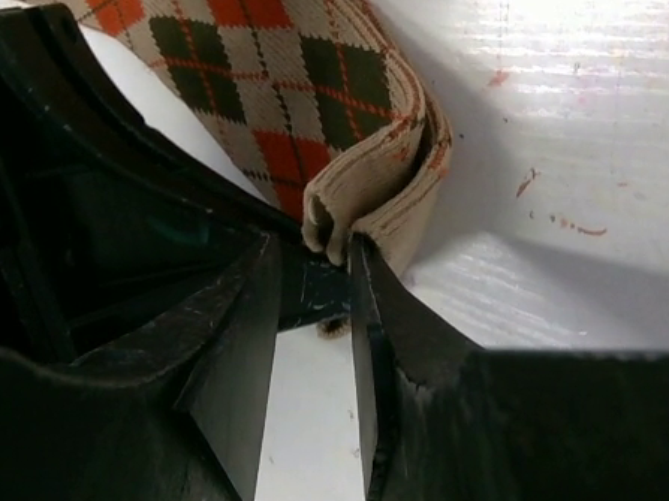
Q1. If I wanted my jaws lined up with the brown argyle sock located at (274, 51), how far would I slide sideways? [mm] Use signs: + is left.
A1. +16

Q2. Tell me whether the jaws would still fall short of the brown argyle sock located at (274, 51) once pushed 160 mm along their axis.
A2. no

